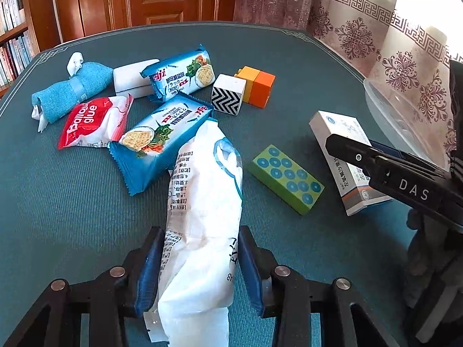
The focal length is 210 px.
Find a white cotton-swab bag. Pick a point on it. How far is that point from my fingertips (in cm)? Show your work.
Where the fingertips would meet: pixel (201, 231), depth ≈ 13.1 cm
White cotton-swab bag: pixel (203, 210), depth ≈ 9.6 cm
Forward = object depth - fingertip depth = 9.6 - 13.1 = -3.5 cm
Right of the fingertips ≈ 0.1 cm
Down from the fingertips ≈ -1.9 cm
Straight-line distance = √(forward² + right² + down²) = √((-3.5)² + 0.1² + (-1.9)²) = 4.0 cm
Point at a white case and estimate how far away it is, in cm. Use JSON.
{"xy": [132, 77], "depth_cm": 20.0}
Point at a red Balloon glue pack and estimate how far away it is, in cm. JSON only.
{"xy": [91, 123], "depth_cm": 16.1}
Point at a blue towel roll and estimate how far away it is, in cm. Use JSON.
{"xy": [68, 94], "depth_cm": 18.7}
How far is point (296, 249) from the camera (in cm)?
13.3
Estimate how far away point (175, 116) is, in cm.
17.2
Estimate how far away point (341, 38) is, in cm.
39.6
